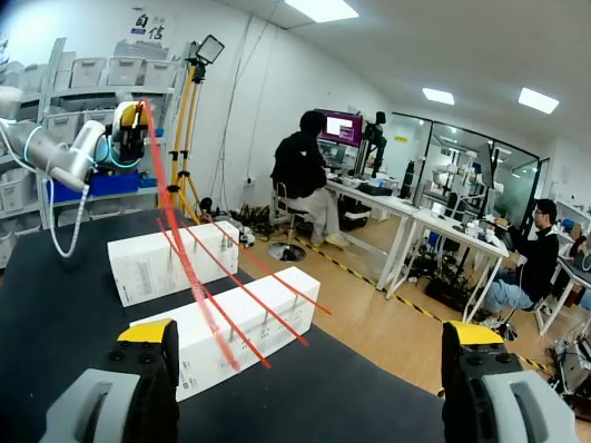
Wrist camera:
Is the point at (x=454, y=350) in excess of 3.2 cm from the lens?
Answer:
yes
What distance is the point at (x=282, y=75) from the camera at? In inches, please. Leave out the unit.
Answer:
107.7
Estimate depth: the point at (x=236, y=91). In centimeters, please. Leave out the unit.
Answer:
239.3
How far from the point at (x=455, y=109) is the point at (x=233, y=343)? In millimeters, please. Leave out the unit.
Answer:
5414
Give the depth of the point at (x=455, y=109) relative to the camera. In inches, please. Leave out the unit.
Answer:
143.8
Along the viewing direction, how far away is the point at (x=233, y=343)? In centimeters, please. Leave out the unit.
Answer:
25.5
